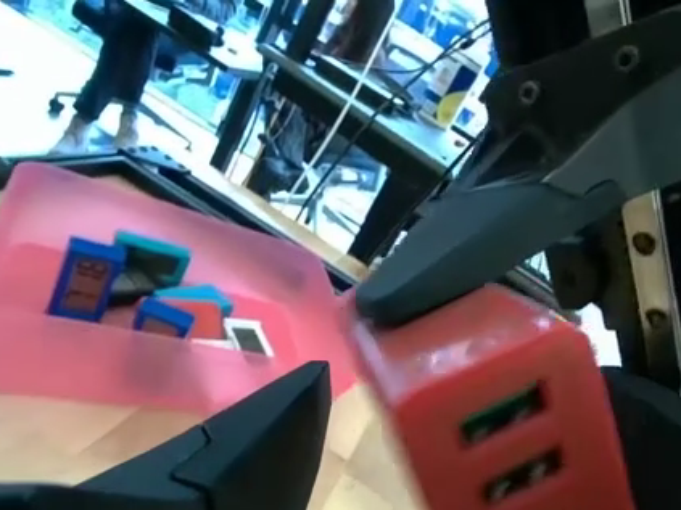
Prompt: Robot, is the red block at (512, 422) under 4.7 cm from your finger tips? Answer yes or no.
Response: Yes.

